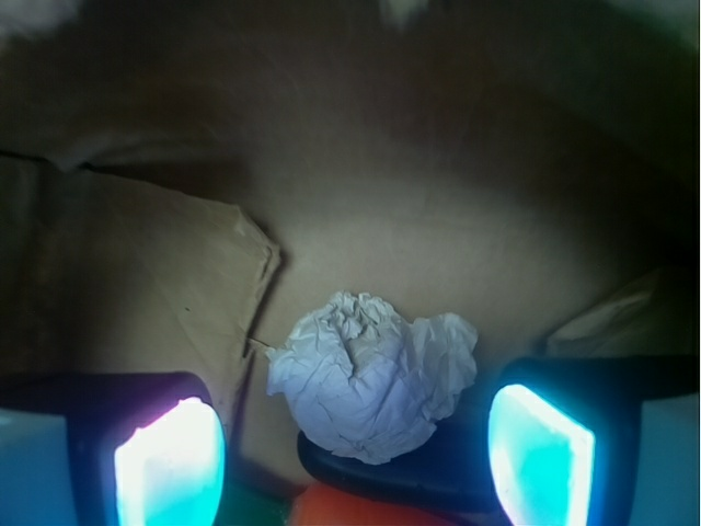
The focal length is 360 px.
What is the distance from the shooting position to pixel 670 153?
63 mm

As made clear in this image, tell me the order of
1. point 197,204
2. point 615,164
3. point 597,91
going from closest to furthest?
1. point 597,91
2. point 615,164
3. point 197,204

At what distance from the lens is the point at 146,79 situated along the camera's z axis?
9.8cm

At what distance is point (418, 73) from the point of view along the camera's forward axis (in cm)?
9.1

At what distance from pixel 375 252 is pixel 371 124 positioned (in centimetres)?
4.3

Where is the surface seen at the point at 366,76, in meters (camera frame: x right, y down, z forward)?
(0.009, -0.052, 0.096)

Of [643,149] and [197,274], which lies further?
[197,274]

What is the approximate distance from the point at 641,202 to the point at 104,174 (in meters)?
0.20

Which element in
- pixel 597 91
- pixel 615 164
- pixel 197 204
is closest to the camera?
pixel 597 91

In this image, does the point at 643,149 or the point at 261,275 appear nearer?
the point at 643,149

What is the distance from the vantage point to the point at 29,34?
2.98 inches

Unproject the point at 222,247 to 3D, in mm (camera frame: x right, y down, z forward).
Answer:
(-41, -8, 134)

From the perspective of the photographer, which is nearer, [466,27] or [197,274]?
[466,27]

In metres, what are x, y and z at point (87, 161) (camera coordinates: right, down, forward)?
(-0.095, -0.041, 0.133)

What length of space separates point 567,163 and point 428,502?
11.2 centimetres

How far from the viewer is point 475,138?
0.355 ft

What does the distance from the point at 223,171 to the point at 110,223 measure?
54mm

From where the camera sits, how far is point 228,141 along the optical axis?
0.13m

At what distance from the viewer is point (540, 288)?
119 mm

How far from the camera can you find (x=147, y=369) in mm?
143

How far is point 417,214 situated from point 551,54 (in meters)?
0.07

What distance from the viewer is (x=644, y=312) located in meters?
0.11

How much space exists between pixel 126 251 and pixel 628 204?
183mm
